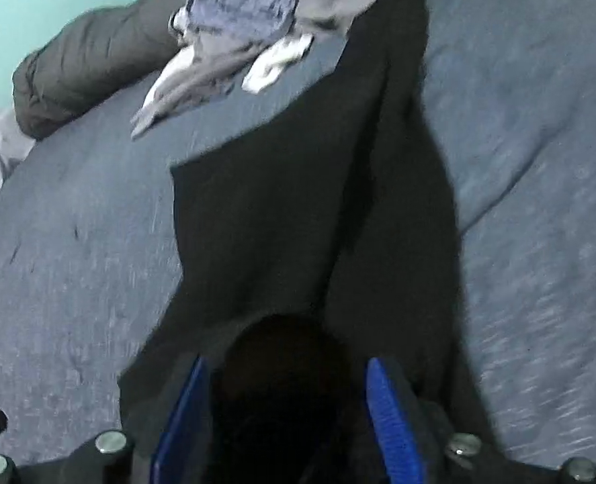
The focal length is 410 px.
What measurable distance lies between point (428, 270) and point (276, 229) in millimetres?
102

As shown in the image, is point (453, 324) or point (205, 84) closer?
point (453, 324)

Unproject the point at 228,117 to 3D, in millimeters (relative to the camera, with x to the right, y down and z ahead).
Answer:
(-101, -183, 578)

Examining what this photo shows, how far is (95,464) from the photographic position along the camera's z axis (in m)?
0.066

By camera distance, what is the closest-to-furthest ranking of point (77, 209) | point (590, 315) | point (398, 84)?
1. point (590, 315)
2. point (398, 84)
3. point (77, 209)

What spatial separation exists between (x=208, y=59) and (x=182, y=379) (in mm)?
719

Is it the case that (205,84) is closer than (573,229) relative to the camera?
No

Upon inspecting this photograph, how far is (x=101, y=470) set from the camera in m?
0.064

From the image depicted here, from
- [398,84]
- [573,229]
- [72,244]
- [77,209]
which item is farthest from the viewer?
[77,209]

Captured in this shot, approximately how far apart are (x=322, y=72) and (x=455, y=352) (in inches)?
17.84

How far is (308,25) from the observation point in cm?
66.4

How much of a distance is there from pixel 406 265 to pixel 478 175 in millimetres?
114

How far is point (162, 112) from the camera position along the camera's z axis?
27.11 inches

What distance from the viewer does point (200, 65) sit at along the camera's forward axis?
0.686 metres

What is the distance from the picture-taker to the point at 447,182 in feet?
1.045

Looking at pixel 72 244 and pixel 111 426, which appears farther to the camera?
pixel 72 244

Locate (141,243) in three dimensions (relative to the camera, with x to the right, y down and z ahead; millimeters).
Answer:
(-177, 1, 445)

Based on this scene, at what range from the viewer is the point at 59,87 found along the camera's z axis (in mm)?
946

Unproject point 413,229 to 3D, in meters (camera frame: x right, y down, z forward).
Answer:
(0.082, -0.009, 0.285)

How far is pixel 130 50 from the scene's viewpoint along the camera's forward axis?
873 mm

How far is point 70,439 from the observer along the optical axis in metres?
0.306

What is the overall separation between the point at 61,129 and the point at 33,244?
61.7cm

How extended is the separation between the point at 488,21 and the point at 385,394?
1.922 feet
